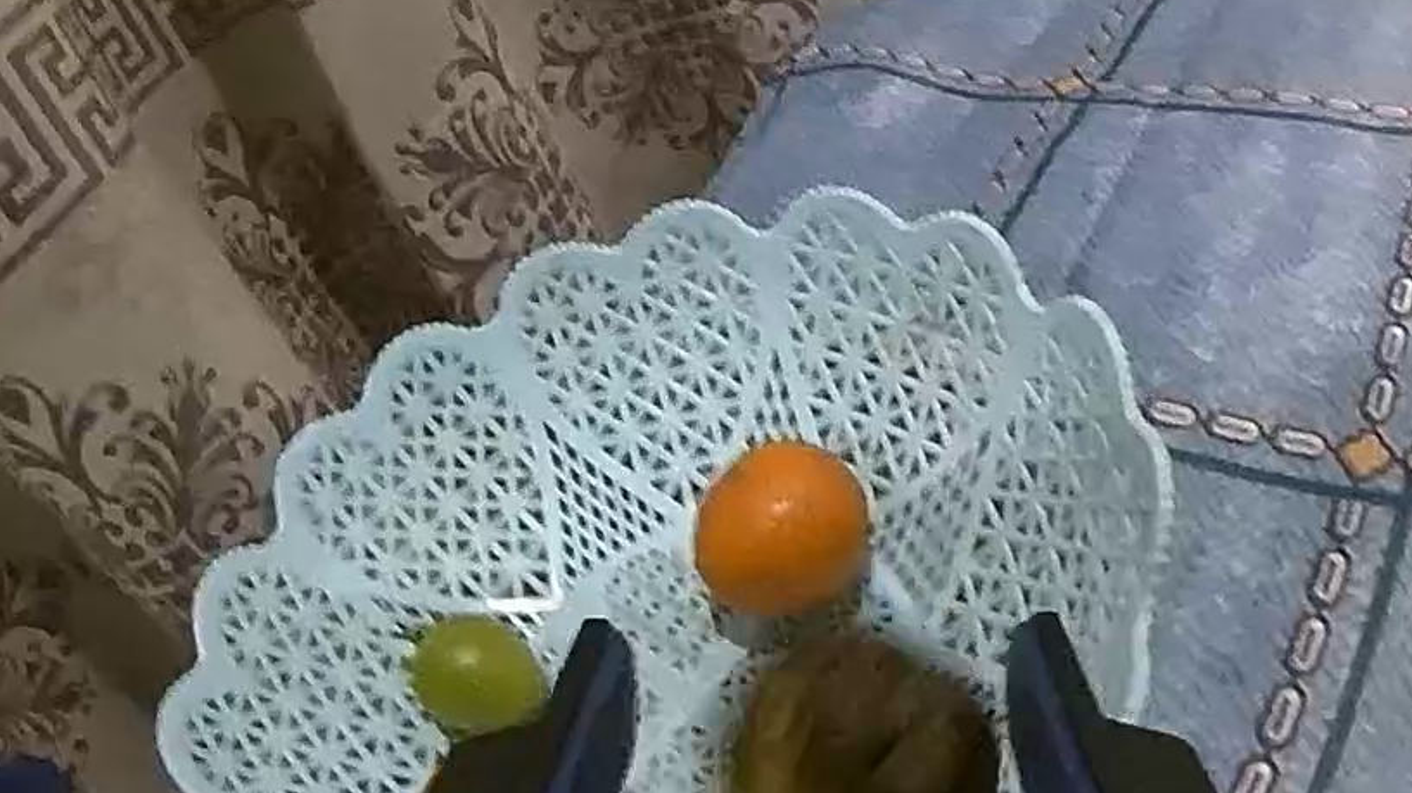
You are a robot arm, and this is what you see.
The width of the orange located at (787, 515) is 3.7 centimeters.
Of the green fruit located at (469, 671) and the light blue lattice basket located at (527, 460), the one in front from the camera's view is the green fruit.
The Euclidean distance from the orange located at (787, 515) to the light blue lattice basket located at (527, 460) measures 9.2 centimeters.
